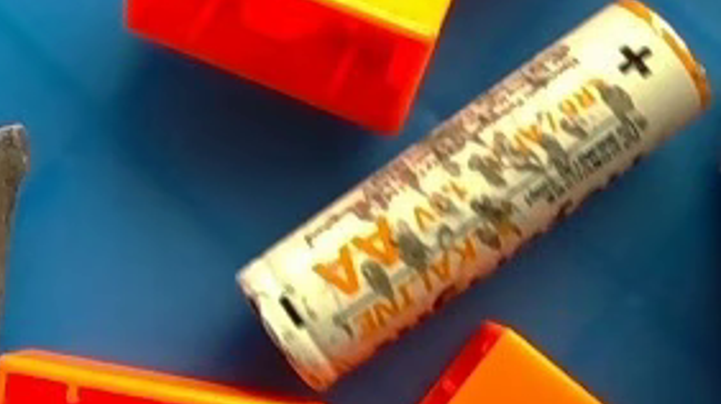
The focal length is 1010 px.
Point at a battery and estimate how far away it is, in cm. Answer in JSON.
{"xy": [476, 187], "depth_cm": 9.9}
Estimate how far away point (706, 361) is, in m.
0.107
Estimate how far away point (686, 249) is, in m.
0.110
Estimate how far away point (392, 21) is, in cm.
9.8
